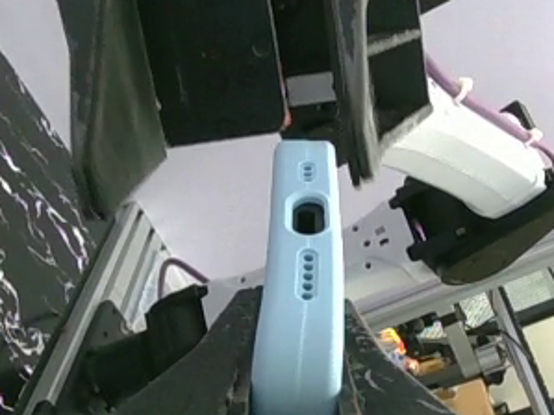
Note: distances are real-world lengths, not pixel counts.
The vector from point (345,126) to point (499,258) has a length of 43.3 centimeters.
Point (347,88) and point (390,280) sit about 43.8 centimeters from each other.
From the viewpoint of this photo, point (499,258) is 55.0 centimeters away.
The image puts point (182,391) at a depth of 9.1 centimeters.
The camera sees point (347,88) at a depth of 15.2 centimeters.
Point (345,126) has a depth from the camera of 15.1 centimeters.
Along the camera's viewing axis, point (451,321) is 113.2 centimeters out.
